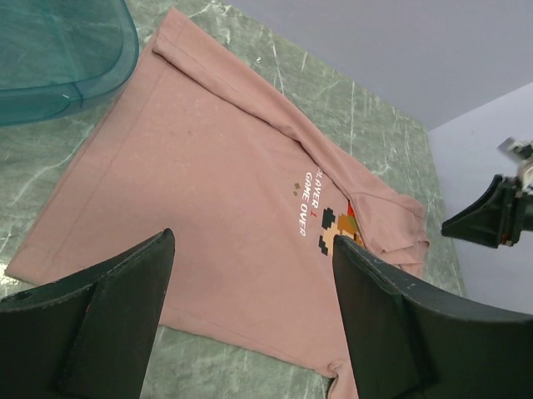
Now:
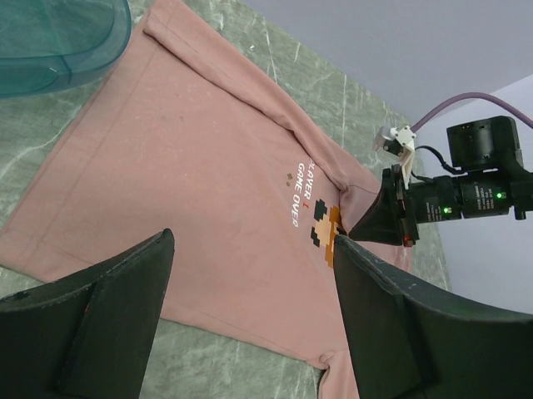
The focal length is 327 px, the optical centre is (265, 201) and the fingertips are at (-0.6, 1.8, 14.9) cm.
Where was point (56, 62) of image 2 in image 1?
[68, 89]
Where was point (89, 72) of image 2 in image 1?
[100, 96]
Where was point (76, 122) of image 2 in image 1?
[88, 141]
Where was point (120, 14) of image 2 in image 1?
[128, 35]
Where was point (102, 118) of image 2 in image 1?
[114, 136]
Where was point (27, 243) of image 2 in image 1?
[44, 258]
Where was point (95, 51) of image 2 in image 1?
[105, 75]
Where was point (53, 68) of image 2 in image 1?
[66, 95]
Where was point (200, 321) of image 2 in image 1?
[208, 330]
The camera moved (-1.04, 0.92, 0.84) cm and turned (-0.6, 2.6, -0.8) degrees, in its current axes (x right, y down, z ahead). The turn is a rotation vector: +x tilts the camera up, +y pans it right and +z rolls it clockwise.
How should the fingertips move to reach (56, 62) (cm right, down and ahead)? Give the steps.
Same point in image 1: (68, 89)
Lens distortion: small
With the camera's turn undone = (68, 89) rotated by (0.6, -2.6, 0.8) degrees = (48, 79)
Disparity in y = 79 - 62 = 17 px
Pixels from centre = 79 - 201 = -122 px
Depth = (focal length * move down - pixels from centre * move ahead) / disparity = (327 * 0.92 - (-122) * 0.84) / 17 = (300.84 - (-102.48)) / 17 = 403.32 / 17 = 23.7 cm
Right of the camera ≈ -15.4 cm
Down from the camera ≈ -10.2 cm
Offset = (right, down, depth) - fingertips = (-15.4, -10.2, 23.7) - (-0.6, 1.8, 14.9) = (-14.8, -12.0, 8.8) cm
Is that point where the fingertips would close? no
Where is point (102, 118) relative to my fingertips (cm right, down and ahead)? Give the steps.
Same point in image 1: (114, 136)
Lens distortion: small
With the camera's turn undone = (114, 136) rotated by (0.6, -2.6, 0.8) degrees = (96, 129)
Disparity in y = 129 - 118 = 11 px
Pixels from centre = 129 - 201 = -72 px
Depth = (focal length * move down - pixels from centre * move ahead) / disparity = (327 * 0.92 - (-72) * 0.84) / 11 = (300.84 - (-60.48)) / 11 = 361.32 / 11 = 32.8 cm
Right of the camera ≈ -16.4 cm
Down from the camera ≈ -8.5 cm
Offset = (right, down, depth) - fingertips = (-16.4, -8.5, 32.8) - (-0.6, 1.8, 14.9) = (-15.8, -10.3, 17.9) cm
Is that point where the fingertips would close? no
